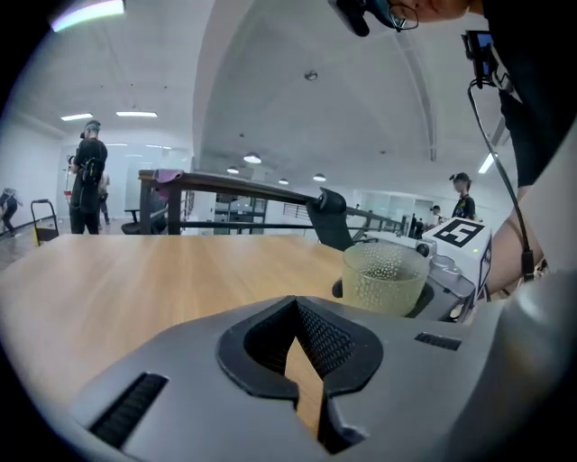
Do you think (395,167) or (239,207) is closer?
(395,167)

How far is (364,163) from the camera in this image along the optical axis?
4.214 m

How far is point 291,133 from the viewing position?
3.442 meters

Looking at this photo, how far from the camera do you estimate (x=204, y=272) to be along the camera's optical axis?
27.5 centimetres

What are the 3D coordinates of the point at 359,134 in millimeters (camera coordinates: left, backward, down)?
(-1800, -3002, -2536)

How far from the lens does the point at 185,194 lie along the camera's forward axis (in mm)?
2305

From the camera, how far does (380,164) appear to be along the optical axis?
3998mm

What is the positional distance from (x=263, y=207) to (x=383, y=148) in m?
5.575

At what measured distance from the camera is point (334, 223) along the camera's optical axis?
0.959 meters

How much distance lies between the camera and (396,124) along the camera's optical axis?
2225 millimetres

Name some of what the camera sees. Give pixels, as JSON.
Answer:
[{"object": "cup", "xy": [383, 279]}]

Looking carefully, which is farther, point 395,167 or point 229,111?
point 395,167

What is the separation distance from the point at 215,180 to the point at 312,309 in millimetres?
715

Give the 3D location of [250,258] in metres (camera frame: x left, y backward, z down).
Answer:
(0.128, -0.399, 0.089)

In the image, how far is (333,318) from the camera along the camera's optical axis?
0.228 feet

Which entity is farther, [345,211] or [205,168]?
[205,168]

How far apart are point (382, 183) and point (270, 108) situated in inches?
194.45

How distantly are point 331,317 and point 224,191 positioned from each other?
2.417 ft
